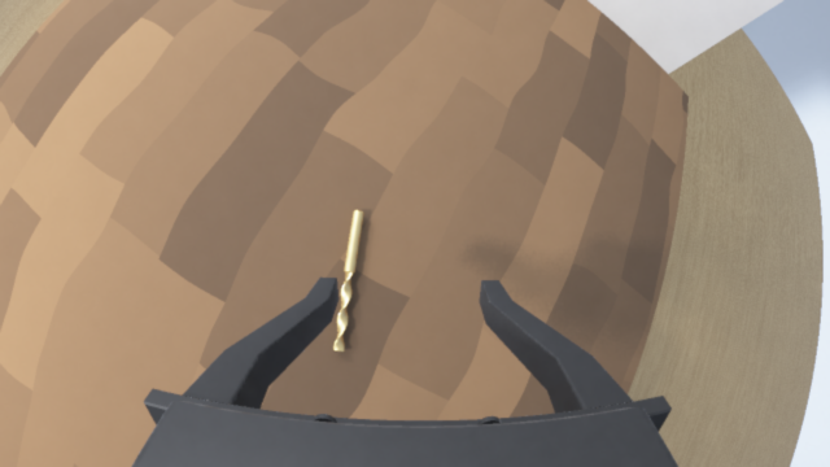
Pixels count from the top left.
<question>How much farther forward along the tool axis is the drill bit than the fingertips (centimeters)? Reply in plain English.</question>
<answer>6.6 cm more.</answer>
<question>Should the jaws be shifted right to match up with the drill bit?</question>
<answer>no</answer>
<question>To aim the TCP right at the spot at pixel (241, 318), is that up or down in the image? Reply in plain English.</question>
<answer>That's a move down.</answer>
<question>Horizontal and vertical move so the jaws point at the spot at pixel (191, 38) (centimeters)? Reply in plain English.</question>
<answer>Jog 16.3 cm to the left and 13.1 cm up.</answer>
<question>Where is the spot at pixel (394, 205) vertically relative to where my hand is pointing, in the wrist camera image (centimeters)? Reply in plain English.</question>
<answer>Go 0.5 cm up.</answer>
